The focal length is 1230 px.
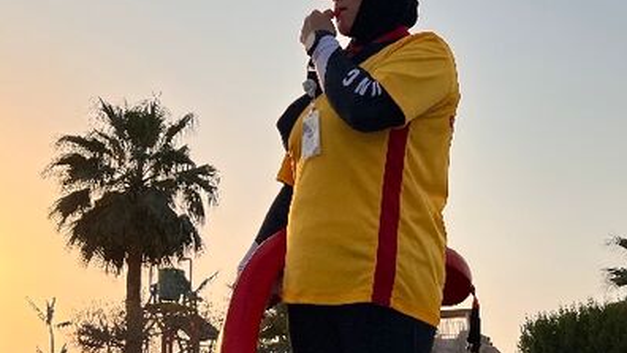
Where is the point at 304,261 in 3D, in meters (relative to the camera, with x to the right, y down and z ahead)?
(-0.02, 0.19, 2.70)

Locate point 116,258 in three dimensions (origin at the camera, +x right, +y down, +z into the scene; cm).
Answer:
(-523, 219, 3264)

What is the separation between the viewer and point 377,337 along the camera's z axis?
8.53 feet

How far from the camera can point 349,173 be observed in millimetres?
2694

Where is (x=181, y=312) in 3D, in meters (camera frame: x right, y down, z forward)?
(-4.63, 4.76, 42.86)

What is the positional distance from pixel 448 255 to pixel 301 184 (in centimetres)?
46

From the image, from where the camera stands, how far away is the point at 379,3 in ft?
9.55

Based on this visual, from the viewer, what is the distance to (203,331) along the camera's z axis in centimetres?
4315

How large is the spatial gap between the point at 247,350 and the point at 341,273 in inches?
14.4

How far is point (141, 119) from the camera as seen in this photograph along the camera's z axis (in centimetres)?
3393

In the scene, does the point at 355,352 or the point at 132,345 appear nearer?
the point at 355,352

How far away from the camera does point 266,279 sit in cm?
283

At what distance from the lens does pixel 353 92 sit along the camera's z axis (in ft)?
8.59

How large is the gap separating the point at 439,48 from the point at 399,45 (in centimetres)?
9

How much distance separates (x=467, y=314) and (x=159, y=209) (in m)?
29.6

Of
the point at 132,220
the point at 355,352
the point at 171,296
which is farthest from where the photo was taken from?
the point at 171,296

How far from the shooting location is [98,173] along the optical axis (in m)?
33.3

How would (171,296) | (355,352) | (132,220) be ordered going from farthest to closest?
(171,296) → (132,220) → (355,352)

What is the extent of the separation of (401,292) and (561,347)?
3932 centimetres

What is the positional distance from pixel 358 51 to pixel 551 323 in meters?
39.5

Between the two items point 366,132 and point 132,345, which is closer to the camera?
point 366,132

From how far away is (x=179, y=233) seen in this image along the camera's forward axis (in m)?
32.7
